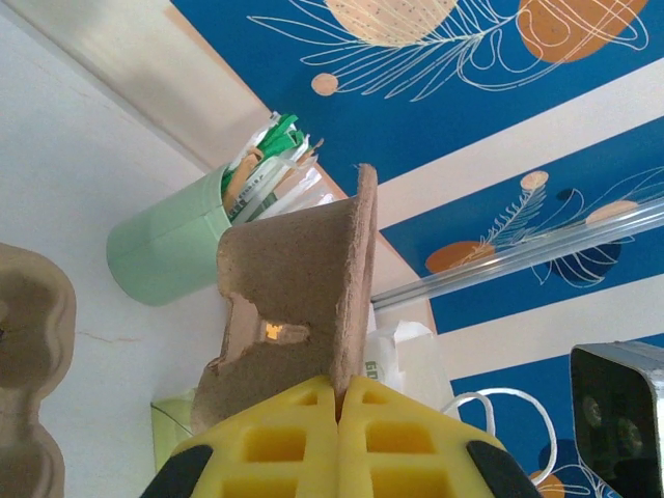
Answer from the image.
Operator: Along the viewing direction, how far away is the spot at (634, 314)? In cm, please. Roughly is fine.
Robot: Around 80 centimeters.
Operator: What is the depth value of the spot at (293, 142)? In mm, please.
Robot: Around 376 millimeters.
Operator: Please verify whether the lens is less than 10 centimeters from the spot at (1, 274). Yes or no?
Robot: No.
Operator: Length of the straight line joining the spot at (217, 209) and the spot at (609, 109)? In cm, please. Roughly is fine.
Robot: Around 63 centimeters.
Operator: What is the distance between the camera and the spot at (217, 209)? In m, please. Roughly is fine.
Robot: Around 0.36 meters.
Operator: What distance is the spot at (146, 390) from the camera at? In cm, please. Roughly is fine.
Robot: Around 40 centimeters.
